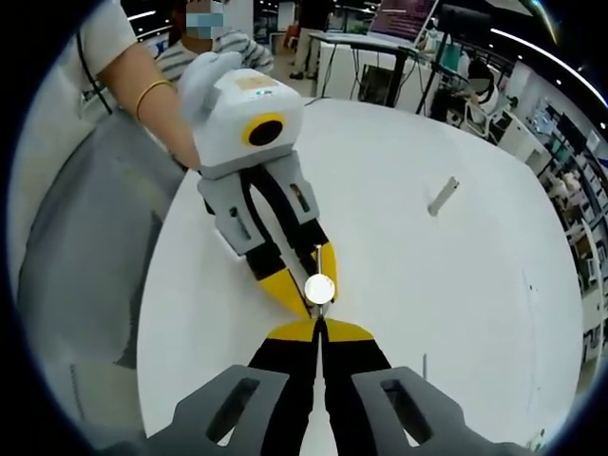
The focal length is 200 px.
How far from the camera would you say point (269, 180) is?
15.2 centimetres

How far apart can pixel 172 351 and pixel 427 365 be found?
0.836 ft

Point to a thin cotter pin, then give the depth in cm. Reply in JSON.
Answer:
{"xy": [320, 259], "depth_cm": 15.2}

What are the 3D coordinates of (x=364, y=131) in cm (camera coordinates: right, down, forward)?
(9.3, -18.6, 33.5)

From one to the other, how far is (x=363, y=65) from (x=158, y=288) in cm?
201.0

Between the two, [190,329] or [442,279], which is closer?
[190,329]

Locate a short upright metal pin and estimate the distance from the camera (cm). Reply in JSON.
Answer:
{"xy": [318, 287], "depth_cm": 12.6}

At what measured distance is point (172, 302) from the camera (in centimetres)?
16.0

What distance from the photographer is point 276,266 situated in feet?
0.45

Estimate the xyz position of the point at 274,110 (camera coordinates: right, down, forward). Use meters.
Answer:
(-0.022, -0.065, 0.093)

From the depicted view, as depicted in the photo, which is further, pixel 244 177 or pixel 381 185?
pixel 381 185

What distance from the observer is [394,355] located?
15.3 cm

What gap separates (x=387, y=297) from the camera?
18.3 centimetres

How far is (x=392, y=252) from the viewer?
21.0cm

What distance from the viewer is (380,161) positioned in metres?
0.29

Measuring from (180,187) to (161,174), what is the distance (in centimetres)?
3.6

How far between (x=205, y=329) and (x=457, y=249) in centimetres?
30.6

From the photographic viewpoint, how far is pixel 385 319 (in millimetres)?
171

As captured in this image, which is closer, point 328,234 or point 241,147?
point 241,147
